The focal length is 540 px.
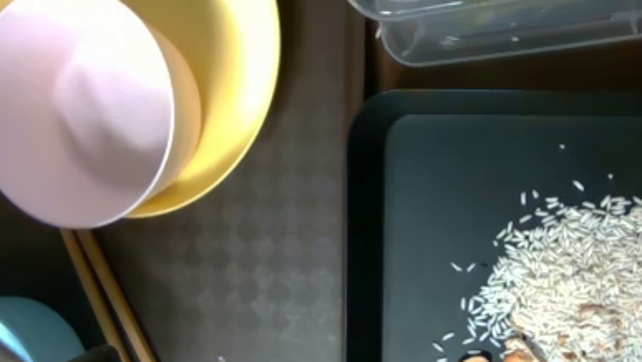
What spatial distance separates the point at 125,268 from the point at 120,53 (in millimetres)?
126

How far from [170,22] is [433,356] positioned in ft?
0.768

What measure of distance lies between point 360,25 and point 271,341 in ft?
0.594

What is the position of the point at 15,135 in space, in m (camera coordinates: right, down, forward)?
(-0.163, -0.024, 0.311)

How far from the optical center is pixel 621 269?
0.244 metres

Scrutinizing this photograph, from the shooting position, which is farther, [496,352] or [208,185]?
[208,185]

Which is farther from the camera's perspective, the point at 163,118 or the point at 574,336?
the point at 163,118

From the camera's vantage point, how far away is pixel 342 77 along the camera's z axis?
286 mm

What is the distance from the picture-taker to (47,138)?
32.6 centimetres

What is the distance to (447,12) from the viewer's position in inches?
6.90

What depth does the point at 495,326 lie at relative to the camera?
0.269 metres

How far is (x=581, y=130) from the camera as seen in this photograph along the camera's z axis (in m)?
0.249

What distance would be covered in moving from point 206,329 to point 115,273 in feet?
0.220

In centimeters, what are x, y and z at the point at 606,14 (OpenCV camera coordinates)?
(13.3, -7.8, 23.8)

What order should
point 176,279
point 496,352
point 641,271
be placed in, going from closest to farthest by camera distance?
1. point 641,271
2. point 496,352
3. point 176,279

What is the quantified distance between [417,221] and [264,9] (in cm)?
13.6

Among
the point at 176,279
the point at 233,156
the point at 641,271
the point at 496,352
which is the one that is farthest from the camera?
the point at 176,279

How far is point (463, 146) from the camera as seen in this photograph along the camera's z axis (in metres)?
0.268

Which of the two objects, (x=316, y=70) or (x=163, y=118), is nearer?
(x=316, y=70)

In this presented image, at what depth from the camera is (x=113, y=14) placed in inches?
11.72

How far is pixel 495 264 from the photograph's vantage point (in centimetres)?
26.6

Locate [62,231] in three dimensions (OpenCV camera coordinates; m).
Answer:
(-0.156, 0.031, 0.346)

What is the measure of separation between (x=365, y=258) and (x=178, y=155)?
0.108m
